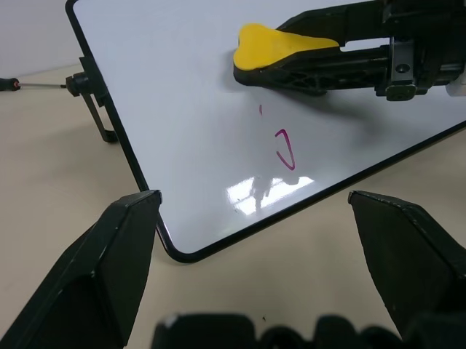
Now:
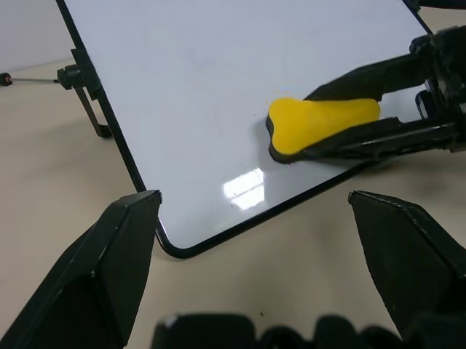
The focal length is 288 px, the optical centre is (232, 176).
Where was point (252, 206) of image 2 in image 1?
[254, 211]
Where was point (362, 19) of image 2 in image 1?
hidden
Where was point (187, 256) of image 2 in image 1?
[191, 260]
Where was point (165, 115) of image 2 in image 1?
[170, 121]
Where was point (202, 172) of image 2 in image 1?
[206, 178]
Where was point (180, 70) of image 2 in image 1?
[185, 77]
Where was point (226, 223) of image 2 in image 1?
[229, 228]
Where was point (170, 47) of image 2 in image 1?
[176, 55]
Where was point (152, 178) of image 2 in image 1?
[157, 183]
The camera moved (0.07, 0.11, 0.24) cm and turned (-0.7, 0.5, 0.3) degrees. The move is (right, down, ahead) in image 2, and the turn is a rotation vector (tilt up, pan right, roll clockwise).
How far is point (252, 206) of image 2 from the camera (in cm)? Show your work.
In image 1: (254, 211)
Lens distortion: small
Corrected for the turn = (254, 211) rotated by (0.7, -0.5, -0.3) degrees = (252, 207)
Disparity in y = 207 − 206 = 1 px, too small to triangulate
Depth ≈ 16.8 cm
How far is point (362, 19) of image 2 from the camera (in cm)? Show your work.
In image 1: hidden, so can't triangulate
Depth ≈ 24.0 cm
